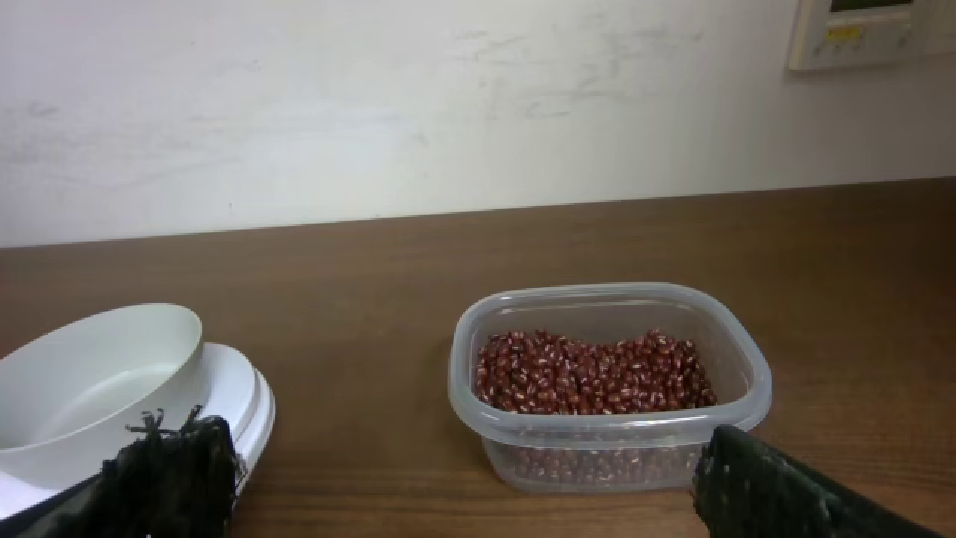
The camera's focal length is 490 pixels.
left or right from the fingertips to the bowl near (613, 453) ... right
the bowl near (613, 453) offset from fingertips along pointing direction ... 0.107 metres
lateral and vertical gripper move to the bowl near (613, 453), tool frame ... 0.068 metres to the right / 0.110 metres down
